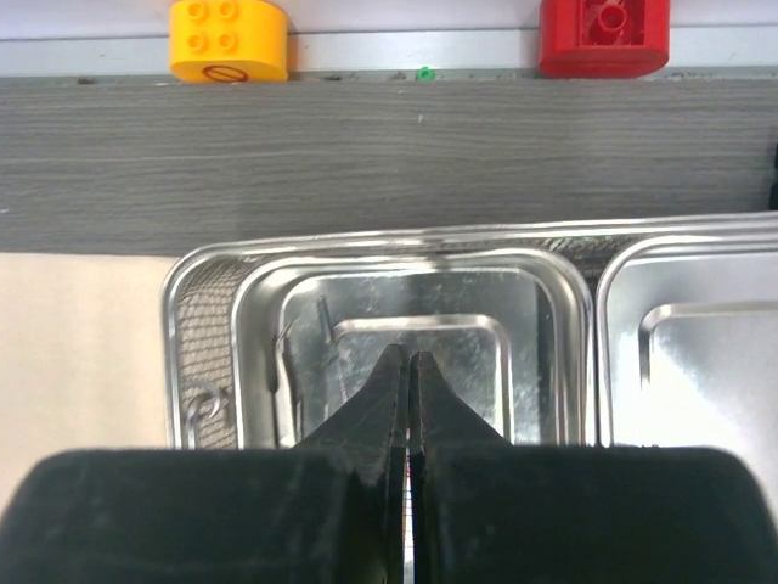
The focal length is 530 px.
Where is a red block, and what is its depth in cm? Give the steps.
Location: (603, 35)
Opposite edges: (540, 38), (667, 38)
Apparent span = 667 − 540 = 127 px
True span ≈ 5.9 cm
Distance = focal length × true span ÷ apparent span = 530 × 5.9 ÷ 127 = 24.6 cm
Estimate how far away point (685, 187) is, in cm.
26.7
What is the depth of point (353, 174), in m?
0.28
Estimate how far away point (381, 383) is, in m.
0.11
